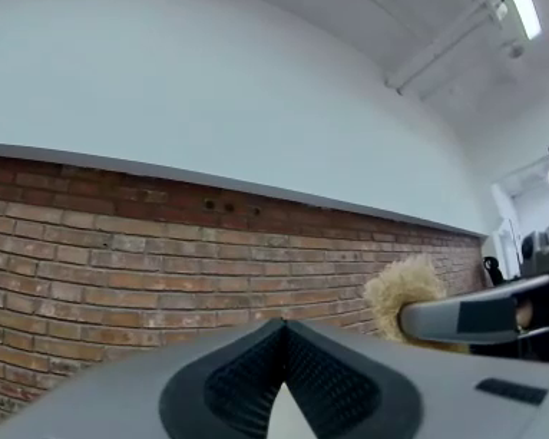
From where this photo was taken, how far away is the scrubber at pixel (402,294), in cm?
13.6
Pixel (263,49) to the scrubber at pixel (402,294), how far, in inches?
56.0
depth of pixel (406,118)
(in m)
1.709
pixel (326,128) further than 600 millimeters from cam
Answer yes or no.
Yes.
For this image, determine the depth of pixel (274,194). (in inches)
34.4
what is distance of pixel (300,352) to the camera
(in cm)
9.2
